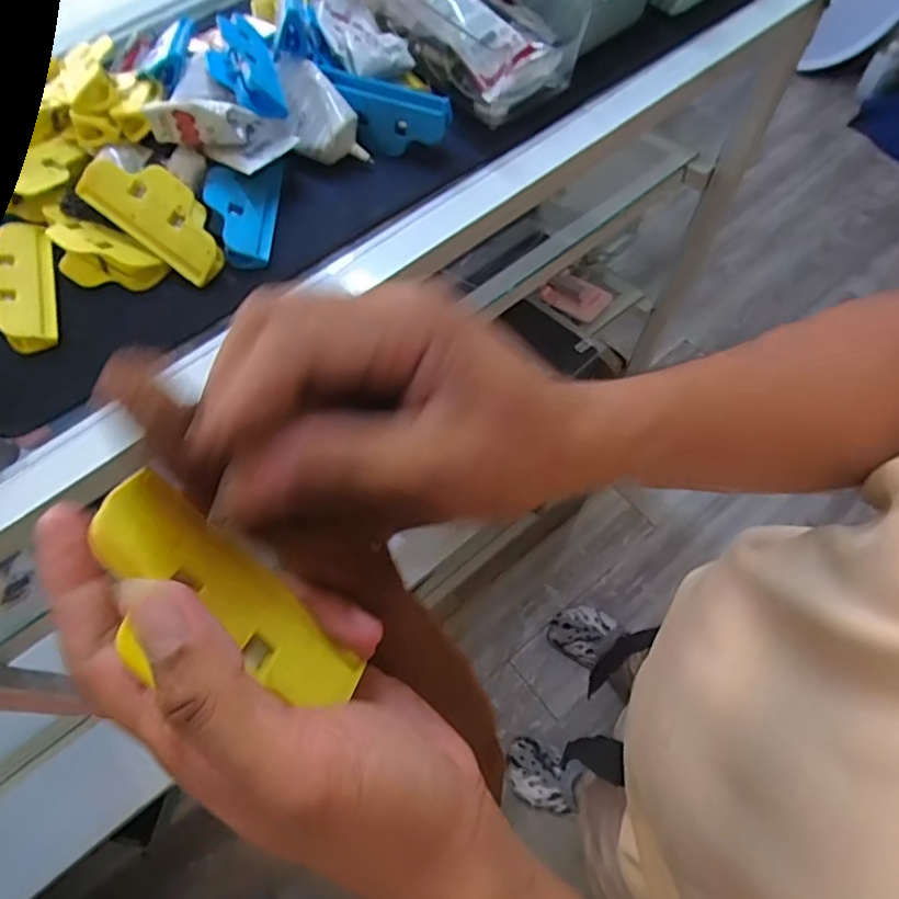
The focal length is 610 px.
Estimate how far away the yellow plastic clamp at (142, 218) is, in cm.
40.0
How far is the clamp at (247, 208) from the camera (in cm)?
41.0
